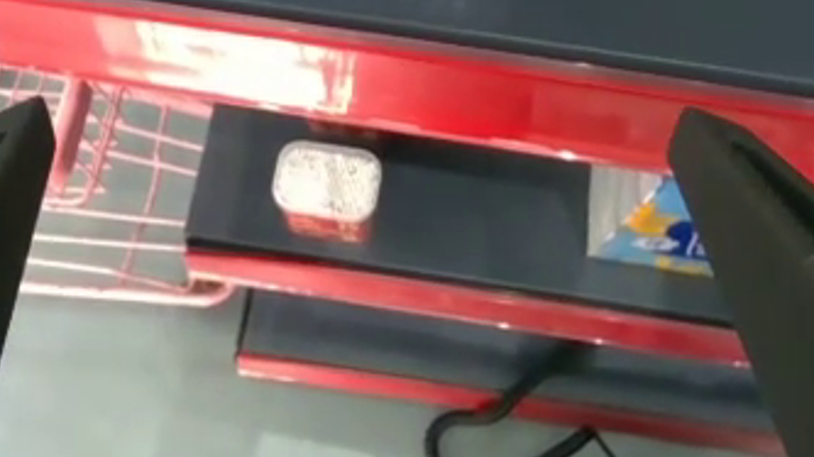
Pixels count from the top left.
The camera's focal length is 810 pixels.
Is a gripper opening of 10 cm wide enough to fit around the small silver packet?
Yes.
Say right or left: which way should the blue printed pack move to be centred horizontally in this photo?
left
How far should the small silver packet at (326, 186) move left/right, up/down and forward/back, in the camera's frame, to reach where the blue printed pack at (651, 223) is? (in cm) Use signs: + is right and down and forward.
[+24.2, +2.6, -7.2]
